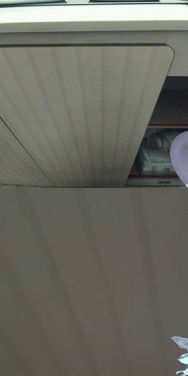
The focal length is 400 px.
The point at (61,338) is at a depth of 53 centimeters.
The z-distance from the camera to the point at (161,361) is 50 centimeters.
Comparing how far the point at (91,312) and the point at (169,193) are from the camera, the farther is the point at (91,312).
